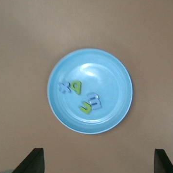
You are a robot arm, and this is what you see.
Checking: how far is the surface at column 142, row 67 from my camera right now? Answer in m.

0.447 m

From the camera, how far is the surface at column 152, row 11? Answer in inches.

17.4 in

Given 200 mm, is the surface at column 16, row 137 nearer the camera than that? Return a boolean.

False

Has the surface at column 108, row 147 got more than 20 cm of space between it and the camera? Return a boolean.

True

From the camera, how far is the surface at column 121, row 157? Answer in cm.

46.1 cm

